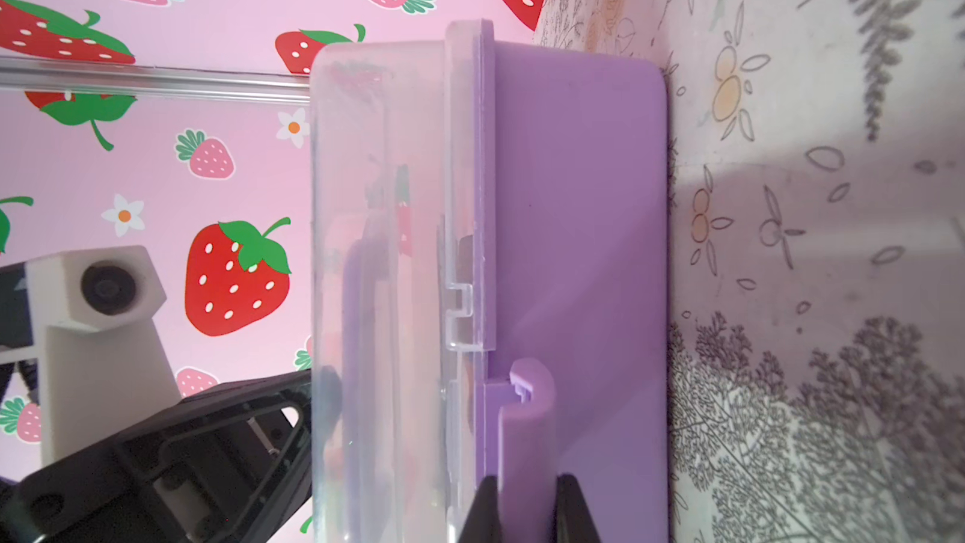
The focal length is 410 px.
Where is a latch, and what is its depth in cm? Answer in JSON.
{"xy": [525, 417], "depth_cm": 7.8}
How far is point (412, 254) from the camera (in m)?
0.14
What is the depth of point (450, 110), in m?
0.13
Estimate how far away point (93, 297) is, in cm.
16.3
